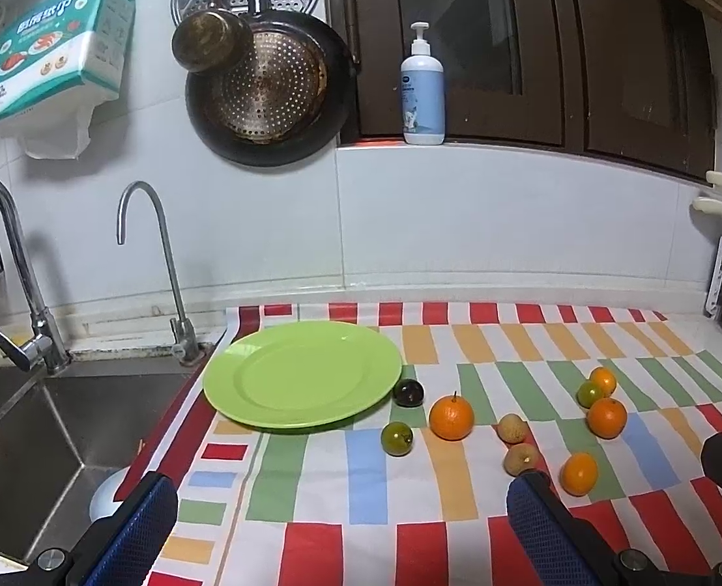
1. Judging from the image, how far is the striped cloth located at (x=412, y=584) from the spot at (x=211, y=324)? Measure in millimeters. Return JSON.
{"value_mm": 489}
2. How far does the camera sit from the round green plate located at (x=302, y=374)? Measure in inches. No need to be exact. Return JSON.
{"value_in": 17}
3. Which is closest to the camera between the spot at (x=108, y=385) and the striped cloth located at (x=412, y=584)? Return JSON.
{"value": "striped cloth located at (x=412, y=584)"}
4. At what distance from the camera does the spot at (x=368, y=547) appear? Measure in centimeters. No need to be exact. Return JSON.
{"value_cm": 23}
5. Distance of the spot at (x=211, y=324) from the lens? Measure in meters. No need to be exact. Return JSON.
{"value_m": 0.59}
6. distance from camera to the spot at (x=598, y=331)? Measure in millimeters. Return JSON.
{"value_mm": 524}
